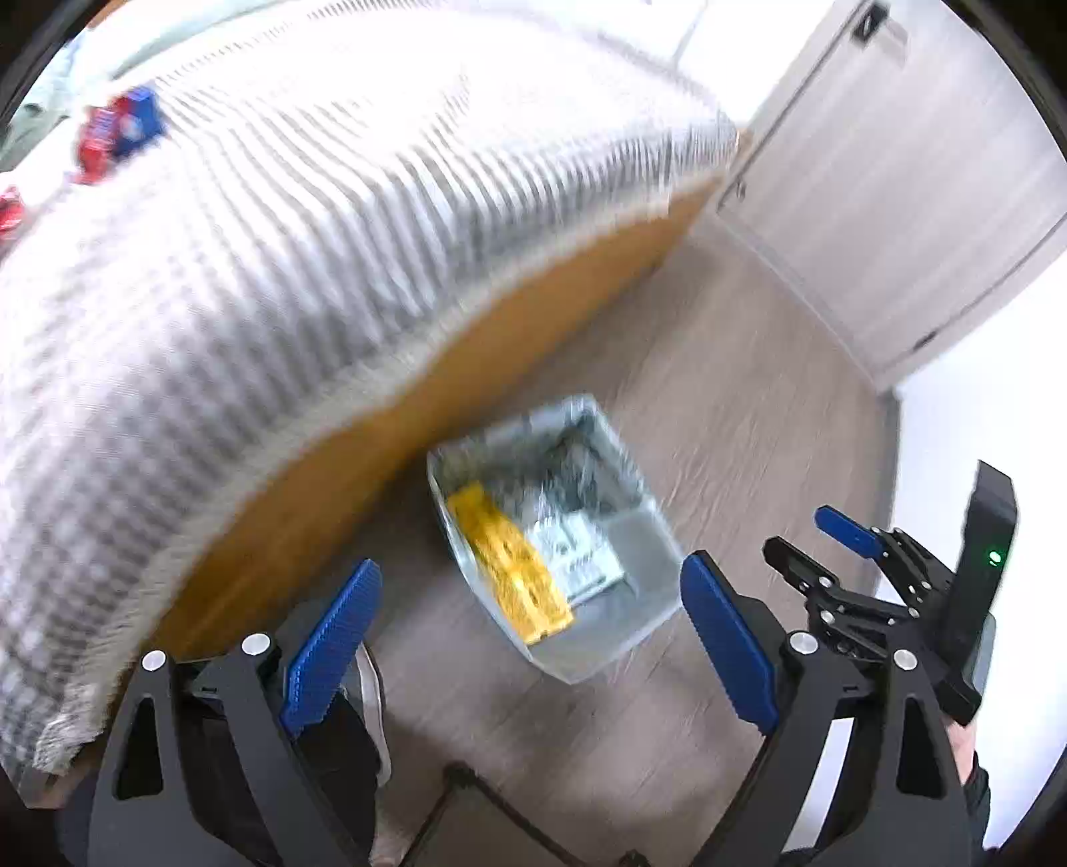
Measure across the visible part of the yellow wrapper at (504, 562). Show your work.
True size ~ 6.7 cm
Edge pixels: (488, 573), (532, 546)
Size in the image = sqrt((532 - 488)**2 + (573 - 546)**2) = 52 px
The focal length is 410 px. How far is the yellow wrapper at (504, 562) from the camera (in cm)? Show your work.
Depth = focal length * true size / size in the image = 410 * 6.7 / 52 = 52.8 cm
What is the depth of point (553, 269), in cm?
31.5
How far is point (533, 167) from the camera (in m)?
0.21
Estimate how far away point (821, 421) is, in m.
0.85
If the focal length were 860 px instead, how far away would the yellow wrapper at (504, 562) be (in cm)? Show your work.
Depth = focal length * true size / size in the image = 860 * 6.7 / 52 = 110.8 cm
